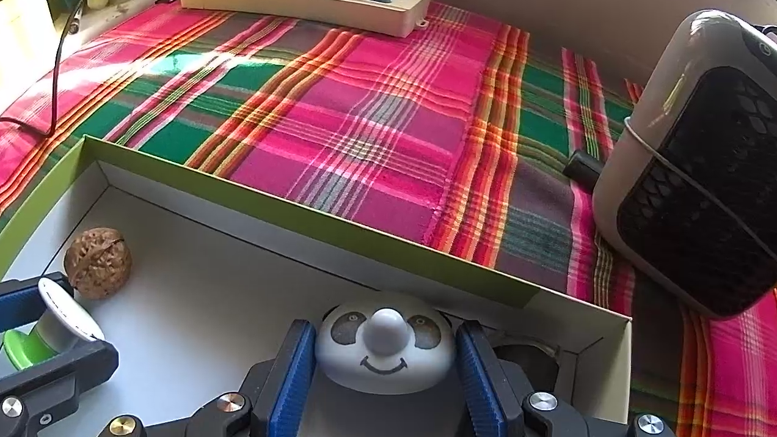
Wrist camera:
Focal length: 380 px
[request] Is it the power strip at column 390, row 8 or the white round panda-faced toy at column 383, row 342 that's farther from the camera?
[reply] I think the power strip.
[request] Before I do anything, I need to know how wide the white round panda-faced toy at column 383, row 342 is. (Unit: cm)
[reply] Looks like 4.3 centimeters.
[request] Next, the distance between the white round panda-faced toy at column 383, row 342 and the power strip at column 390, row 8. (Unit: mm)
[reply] roughly 257 millimeters
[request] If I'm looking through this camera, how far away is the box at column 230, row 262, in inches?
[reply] I'd estimate 5.6 inches.
